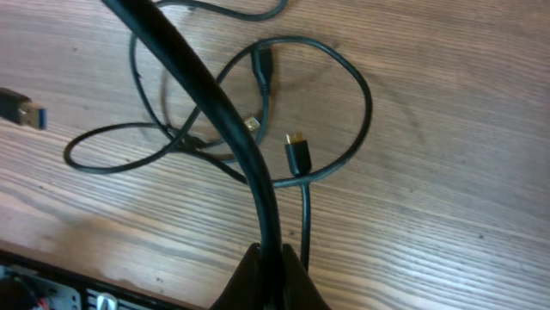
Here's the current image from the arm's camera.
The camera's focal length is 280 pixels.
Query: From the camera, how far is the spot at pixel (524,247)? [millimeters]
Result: 273 millimeters
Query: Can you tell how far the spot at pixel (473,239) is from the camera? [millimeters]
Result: 281 millimeters
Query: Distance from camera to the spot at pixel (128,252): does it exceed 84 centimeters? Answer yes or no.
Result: no
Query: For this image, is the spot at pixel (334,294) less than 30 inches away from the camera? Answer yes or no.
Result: yes
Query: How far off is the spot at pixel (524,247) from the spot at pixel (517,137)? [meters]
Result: 0.115 meters
